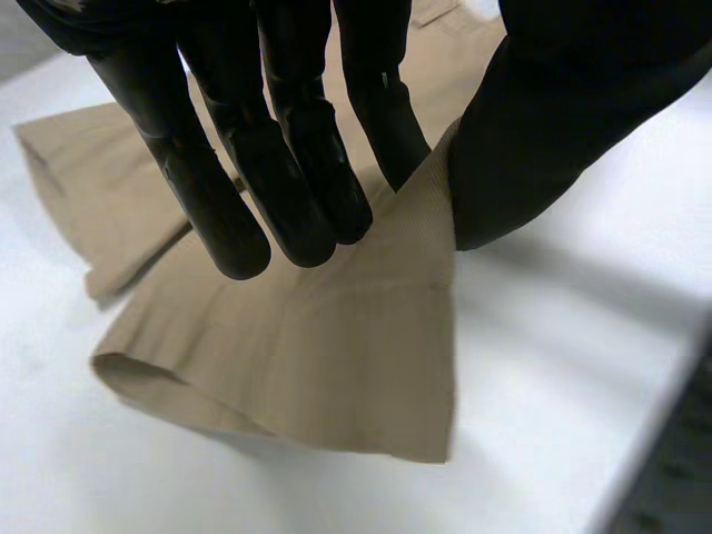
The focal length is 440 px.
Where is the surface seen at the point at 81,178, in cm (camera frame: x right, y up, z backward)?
(-32.2, 10.8, -50.6)

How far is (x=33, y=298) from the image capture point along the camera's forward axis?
417mm

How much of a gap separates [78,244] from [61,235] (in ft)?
0.090

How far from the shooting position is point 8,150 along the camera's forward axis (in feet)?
1.838

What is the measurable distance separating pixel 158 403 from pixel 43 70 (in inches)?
24.63

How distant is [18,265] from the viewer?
1.442 feet

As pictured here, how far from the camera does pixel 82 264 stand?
1.421ft

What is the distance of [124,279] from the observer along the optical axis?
0.420 m

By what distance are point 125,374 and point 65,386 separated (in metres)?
0.055

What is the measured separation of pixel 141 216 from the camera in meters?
0.461

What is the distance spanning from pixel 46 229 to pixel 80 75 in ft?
1.078

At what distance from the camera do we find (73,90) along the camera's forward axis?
63.2 cm

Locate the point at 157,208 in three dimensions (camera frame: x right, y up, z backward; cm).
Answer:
(-21.3, 6.6, -46.5)

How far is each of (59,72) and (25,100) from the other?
7.2 centimetres

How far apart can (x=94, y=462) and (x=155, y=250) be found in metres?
0.195

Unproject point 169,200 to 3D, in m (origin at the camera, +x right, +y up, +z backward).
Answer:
(-0.202, 0.076, -0.470)

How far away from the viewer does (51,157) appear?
53.8 cm

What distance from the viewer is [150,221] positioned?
45.4 centimetres
